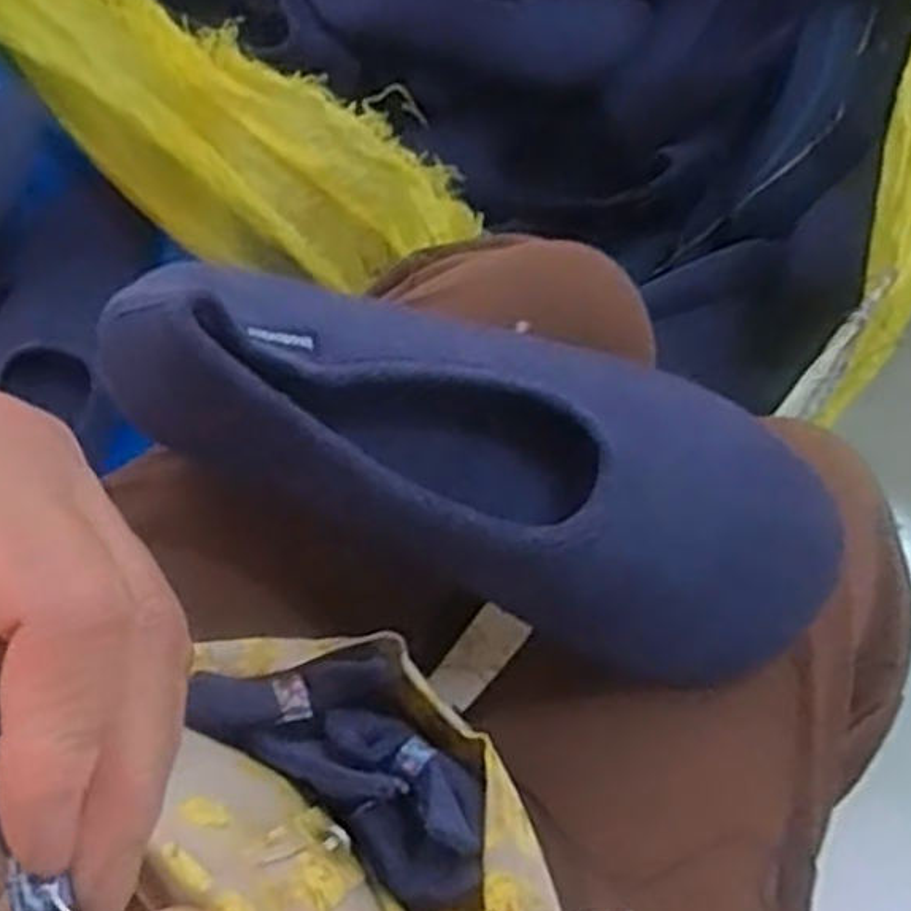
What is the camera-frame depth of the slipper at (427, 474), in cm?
35.8
